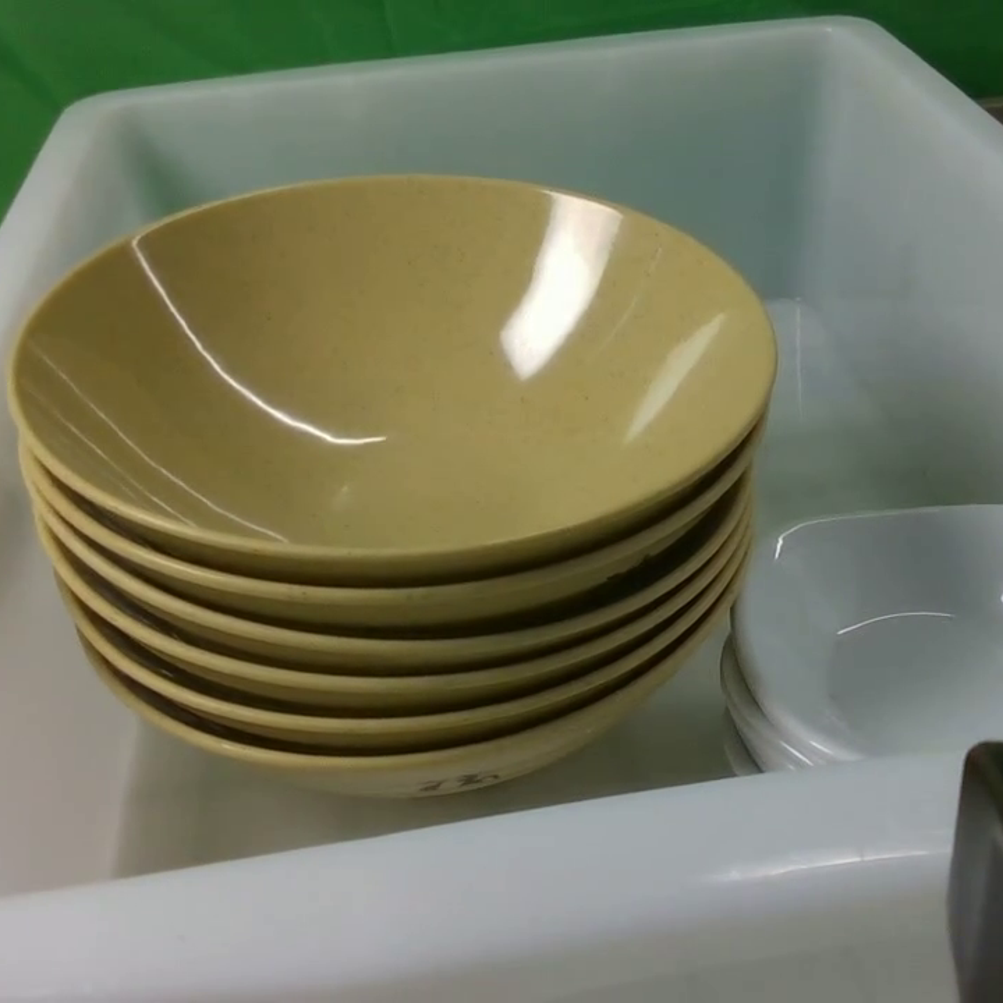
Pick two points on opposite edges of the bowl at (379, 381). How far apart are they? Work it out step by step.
True size ~ 21.6 cm
Edges: (9, 380), (772, 380)
Apparent size = 772 - 9 = 763 px
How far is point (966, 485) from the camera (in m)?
0.53
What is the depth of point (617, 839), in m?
0.23
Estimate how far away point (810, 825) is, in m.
0.23
